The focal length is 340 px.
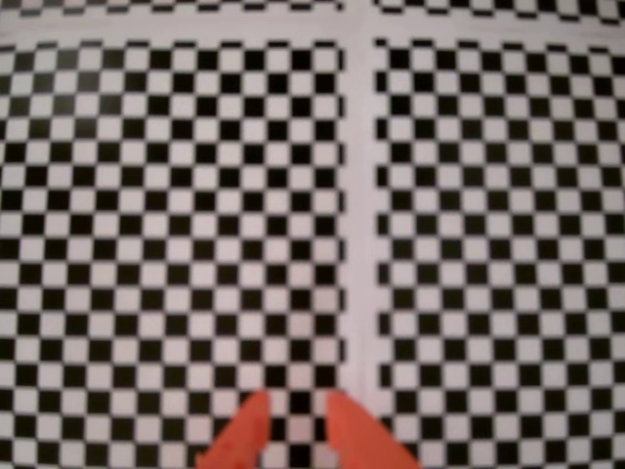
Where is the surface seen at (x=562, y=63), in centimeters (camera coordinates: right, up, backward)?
(7.2, 5.0, -9.6)

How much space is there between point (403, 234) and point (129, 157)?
0.077 m

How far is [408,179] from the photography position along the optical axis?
92 mm

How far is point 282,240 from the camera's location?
91 millimetres

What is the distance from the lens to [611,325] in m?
0.090

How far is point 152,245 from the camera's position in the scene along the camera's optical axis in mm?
90

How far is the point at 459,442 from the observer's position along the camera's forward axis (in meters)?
0.088

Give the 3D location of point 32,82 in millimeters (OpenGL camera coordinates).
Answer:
(-77, 43, -93)

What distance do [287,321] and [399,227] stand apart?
3.9 centimetres

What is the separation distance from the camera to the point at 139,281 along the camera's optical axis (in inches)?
3.53

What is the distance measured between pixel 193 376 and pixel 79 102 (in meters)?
0.080

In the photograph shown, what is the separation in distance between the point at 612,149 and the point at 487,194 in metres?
0.039

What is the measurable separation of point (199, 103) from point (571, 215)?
106mm

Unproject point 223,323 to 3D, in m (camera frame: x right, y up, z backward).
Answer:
(-0.023, -0.022, -0.089)

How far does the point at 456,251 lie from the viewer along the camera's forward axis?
0.299 feet

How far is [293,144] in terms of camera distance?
9.3 cm

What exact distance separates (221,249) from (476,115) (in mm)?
79

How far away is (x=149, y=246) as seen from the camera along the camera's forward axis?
9.0 centimetres
